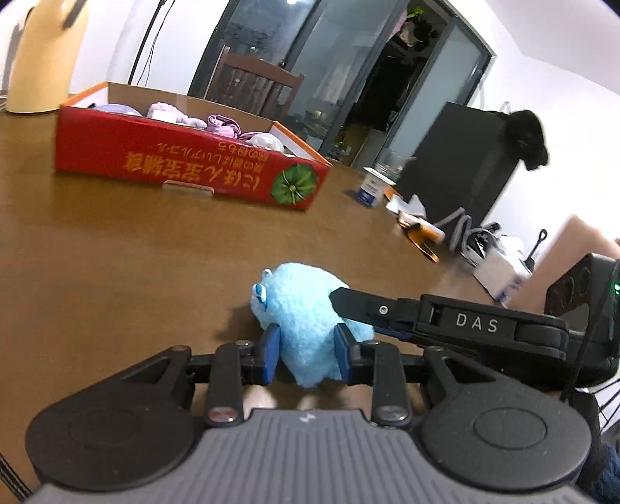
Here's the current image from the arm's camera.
<question>For pixel (471, 143) and pixel (248, 277), how much farther from the camera is the first?
1: 175 millimeters
2: 331 millimeters
3: 92 millimeters</question>
<answer>2</answer>
<question>For pixel (141, 77) and pixel (232, 145), how much farther from the camera is the first?
1: 8479 millimeters
2: 1051 millimeters
3: 4227 millimeters
4: 2107 millimeters</question>
<answer>2</answer>
<question>For pixel (469, 244) and pixel (152, 190), how much farther from the camera is the first?
1: 569 millimeters
2: 859 millimeters
3: 377 millimeters</question>
<answer>3</answer>
<question>How far is pixel (337, 259) from where the picture was taken?
1: 316 millimeters
2: 573 millimeters</question>
<answer>1</answer>
<question>Pixel (152, 190) from pixel (141, 77), distance?
1: 627 millimeters
2: 1757 millimeters
3: 1049 millimeters</question>
<answer>2</answer>
<question>Judging from the image, how far is pixel (232, 145) from pixel (248, 277)?
1: 691 millimeters
2: 410 millimeters
3: 145 millimeters
4: 244 millimeters</question>
<answer>3</answer>
